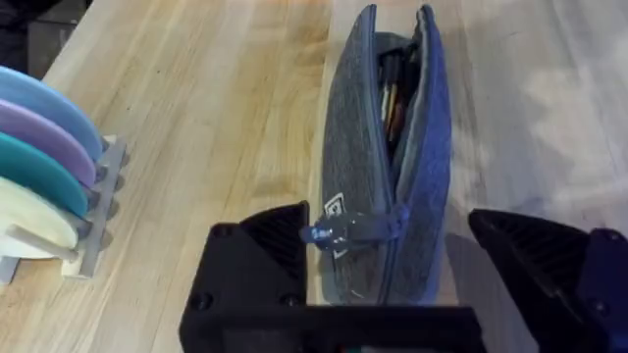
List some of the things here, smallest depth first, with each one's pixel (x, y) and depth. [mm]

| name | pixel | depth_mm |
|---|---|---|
| colored plate | [20, 206] | 220 |
| colored plate | [21, 162] | 222 |
| colored plate | [23, 124] | 227 |
| colored plate | [16, 87] | 233 |

